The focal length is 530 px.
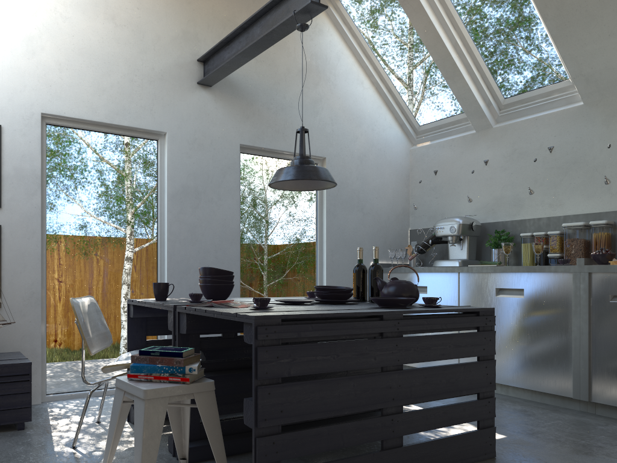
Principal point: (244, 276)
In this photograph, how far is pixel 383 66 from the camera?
5381mm

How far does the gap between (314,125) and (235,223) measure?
1335 mm

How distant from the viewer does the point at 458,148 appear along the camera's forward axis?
5242 mm

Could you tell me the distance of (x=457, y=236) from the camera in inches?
193

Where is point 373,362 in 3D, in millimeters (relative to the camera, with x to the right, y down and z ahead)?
(579, 382, 2355)

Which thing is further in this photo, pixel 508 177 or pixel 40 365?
pixel 508 177

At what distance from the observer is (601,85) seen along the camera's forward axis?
13.3 ft

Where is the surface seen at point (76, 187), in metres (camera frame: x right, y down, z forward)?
(-1.28, -0.68, 4.07)

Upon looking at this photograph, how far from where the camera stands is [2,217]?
3.72 m

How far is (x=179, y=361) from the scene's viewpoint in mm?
2193

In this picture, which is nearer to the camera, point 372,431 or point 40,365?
point 372,431

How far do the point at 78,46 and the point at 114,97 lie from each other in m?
0.44

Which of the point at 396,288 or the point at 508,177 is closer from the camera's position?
the point at 396,288

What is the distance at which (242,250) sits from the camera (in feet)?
15.7

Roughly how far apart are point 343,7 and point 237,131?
5.77ft

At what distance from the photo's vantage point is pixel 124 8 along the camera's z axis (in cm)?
416

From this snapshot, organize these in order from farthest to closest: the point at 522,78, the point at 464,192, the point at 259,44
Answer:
the point at 464,192, the point at 522,78, the point at 259,44

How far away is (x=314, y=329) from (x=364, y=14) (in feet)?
13.3

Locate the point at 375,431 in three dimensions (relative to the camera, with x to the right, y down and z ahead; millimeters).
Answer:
(583, 696, 2361)

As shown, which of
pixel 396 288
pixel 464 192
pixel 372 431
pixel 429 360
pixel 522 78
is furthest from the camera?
pixel 464 192

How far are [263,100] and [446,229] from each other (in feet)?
6.78

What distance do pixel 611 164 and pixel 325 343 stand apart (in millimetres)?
3317

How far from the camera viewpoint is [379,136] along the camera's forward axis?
5556 millimetres
